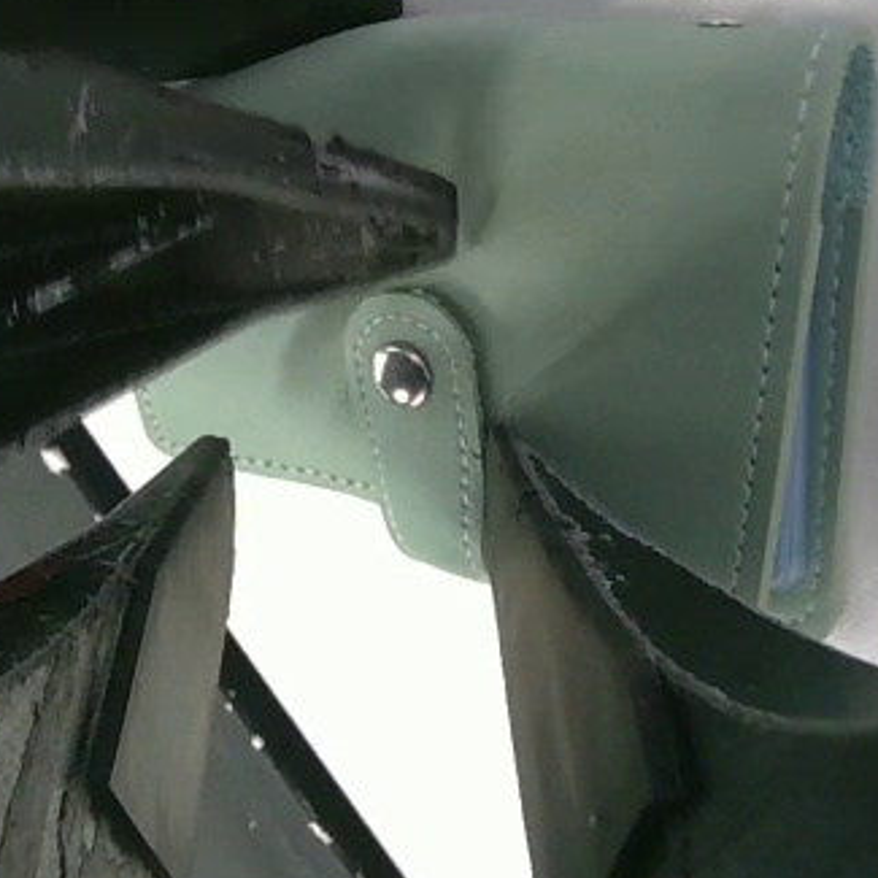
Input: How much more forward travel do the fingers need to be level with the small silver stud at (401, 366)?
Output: 0.009 metres forward.
